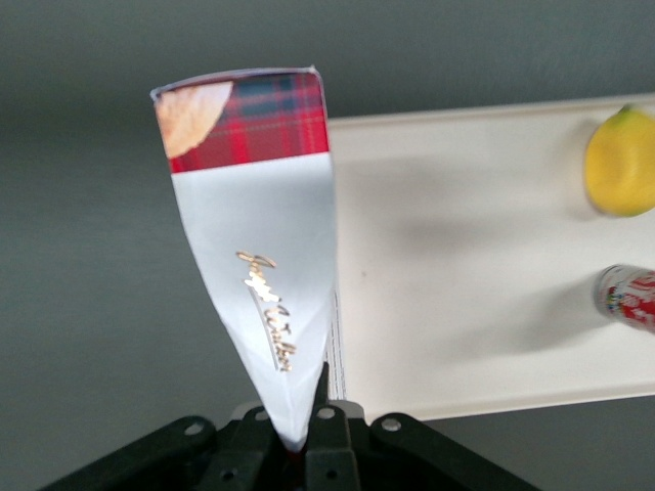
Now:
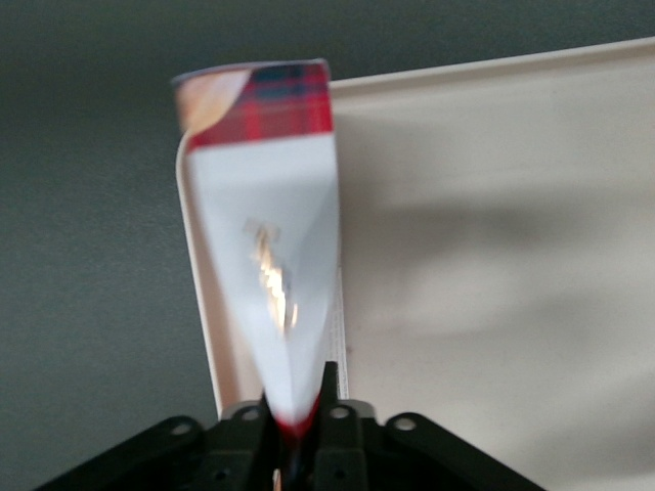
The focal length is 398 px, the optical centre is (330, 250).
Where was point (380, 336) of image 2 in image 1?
[381, 266]
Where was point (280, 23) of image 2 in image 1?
[333, 78]
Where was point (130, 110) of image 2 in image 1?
hidden
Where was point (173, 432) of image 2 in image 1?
on the gripper
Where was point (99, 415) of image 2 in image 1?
[207, 311]
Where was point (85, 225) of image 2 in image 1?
hidden
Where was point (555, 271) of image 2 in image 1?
[483, 231]
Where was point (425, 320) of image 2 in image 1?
[408, 257]
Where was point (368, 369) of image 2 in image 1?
[374, 286]
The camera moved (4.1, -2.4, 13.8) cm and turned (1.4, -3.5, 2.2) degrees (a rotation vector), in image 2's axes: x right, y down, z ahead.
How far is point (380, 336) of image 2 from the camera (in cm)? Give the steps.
Match in image 1: (381, 266)
Lens distortion: small
With the camera's turn undone = (381, 266) rotated by (-1.4, 3.5, -2.2) degrees = (407, 273)
Shift in y = 273 - 336 = -63 px
Pixels from centre = 273 - 250 = 23 px
Depth = (focal length · move down - pixels from centre · move ahead) / shift = (398 · (-2.4) - 23 · 13.8) / (-63) = (-955.2 - 317.4) / (-63) = -1272.6 / (-63) = 20.2 cm
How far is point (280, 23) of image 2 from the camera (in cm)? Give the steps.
Match in image 1: (333, 78)
Lens distortion: small
With the camera's turn undone = (333, 78) rotated by (-1.4, 3.5, -2.2) degrees = (351, 89)
Shift in x = 351 - 280 = 71 px
Pixels from centre = 351 - 330 = 21 px
Depth = (focal length · move right - pixels from centre · move ahead) / shift = (398 · 4.1 - 21 · 13.8) / 71 = (1631.8 - 289.8) / 71 = 1342 / 71 = 18.9 cm
